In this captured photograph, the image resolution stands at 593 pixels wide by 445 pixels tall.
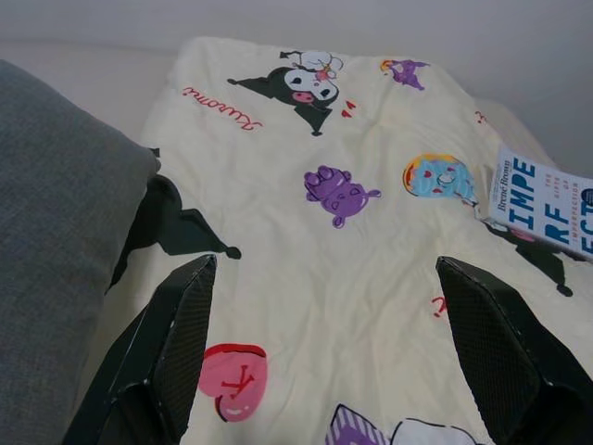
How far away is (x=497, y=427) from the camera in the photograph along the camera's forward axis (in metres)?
0.08

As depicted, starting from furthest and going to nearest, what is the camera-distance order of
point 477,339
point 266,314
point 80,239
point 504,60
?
point 504,60, point 266,314, point 80,239, point 477,339

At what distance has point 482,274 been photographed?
9.5cm

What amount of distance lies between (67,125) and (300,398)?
0.32 m

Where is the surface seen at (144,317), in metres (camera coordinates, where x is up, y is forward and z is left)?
(-0.021, 0.079, 0.032)

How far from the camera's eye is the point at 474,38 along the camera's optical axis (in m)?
0.91

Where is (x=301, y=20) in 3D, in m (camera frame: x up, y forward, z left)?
(0.460, 0.884, -0.011)

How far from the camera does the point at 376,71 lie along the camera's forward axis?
831 millimetres

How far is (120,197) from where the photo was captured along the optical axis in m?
0.34

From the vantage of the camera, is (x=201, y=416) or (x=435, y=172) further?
(x=435, y=172)

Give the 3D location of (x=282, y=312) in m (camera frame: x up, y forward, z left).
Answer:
(-0.107, 0.427, 0.017)

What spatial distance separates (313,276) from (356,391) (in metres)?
0.14

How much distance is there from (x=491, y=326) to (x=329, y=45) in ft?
3.13

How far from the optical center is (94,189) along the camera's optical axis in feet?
1.00

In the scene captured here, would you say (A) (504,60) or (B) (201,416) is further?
(A) (504,60)

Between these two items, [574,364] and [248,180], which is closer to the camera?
[574,364]

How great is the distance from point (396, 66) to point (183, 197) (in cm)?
59.5

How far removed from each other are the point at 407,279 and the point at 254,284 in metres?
0.20

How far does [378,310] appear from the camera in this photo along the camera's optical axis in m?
0.45

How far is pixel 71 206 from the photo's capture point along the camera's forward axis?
275mm

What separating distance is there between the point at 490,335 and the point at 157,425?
71mm

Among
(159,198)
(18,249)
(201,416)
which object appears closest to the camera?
(18,249)

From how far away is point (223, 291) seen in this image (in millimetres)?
429
